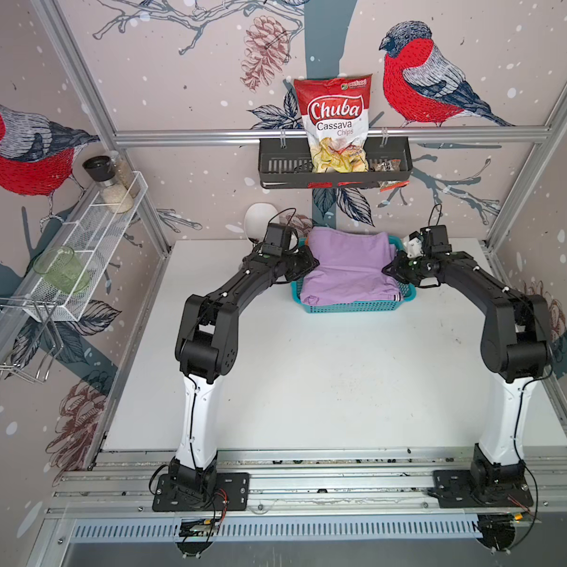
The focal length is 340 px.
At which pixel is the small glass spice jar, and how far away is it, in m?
(124, 174), 0.870 m
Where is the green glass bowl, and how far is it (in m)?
(64, 270), 0.678 m
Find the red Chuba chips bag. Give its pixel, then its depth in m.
(334, 110), 0.813 m
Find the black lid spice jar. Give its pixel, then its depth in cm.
(102, 169), 79.8 cm
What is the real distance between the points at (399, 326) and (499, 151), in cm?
60.0
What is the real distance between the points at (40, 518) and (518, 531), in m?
0.990
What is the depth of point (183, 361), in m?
0.596
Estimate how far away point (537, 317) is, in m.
0.567
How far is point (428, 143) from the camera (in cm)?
102.1
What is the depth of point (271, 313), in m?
1.036
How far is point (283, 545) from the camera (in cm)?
69.8
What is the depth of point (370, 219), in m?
1.226
